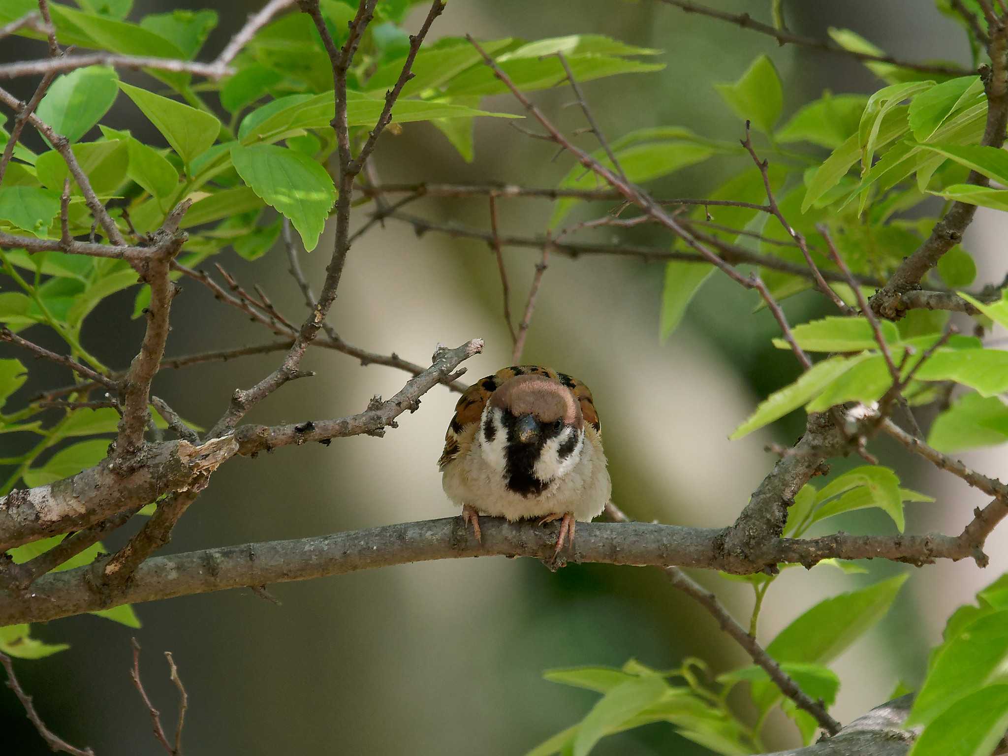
> Longest visible extent of the green leaf at (x=357, y=115)? Answer in m. Round it. Answer in JSON.
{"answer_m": 0.10}
> Out of the thin twig at (x=743, y=637) and the thick branch at (x=152, y=334), which is closer in? Answer in JSON.
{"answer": "thick branch"}
> Work out how far the green leaf at (x=357, y=115) is from the camera's viewpoint. Answer in m. Round it. Answer in JSON.
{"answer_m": 0.51}
